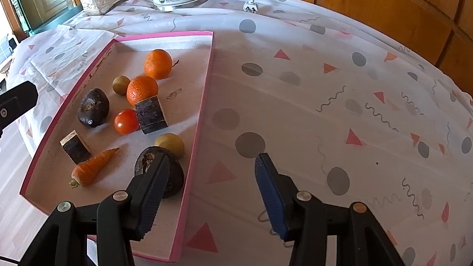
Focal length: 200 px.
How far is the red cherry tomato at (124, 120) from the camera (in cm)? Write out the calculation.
Actual size ≈ 2.5 cm
Opposite edges: (122, 110), (128, 134)
Apparent size = √((128 − 122)² + (134 − 110)²) = 25 px
Distance = focal length × actual size ÷ apparent size = 200 × 2.5 ÷ 25 = 20.0 cm
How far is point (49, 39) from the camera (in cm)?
48.0
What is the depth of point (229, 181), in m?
0.17
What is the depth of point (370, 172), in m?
0.16
